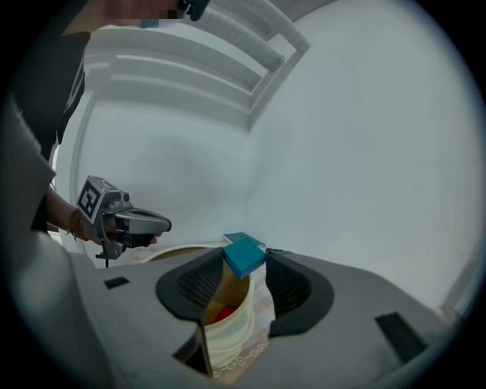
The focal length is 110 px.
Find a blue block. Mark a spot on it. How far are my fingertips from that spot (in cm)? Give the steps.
Where the fingertips would meet: pixel (237, 247), depth ≈ 10.7 cm
Blue block: pixel (243, 256), depth ≈ 10.4 cm
Forward = object depth - fingertip depth = 10.4 - 10.7 = -0.3 cm
Right of the fingertips ≈ 0.6 cm
Down from the fingertips ≈ 0.9 cm
Straight-line distance = sqrt(forward^2 + right^2 + down^2) = sqrt((-0.3)^2 + 0.6^2 + 0.9^2) = 1.1 cm
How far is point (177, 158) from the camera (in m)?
0.530
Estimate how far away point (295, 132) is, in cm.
48.0
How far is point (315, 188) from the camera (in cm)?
41.6
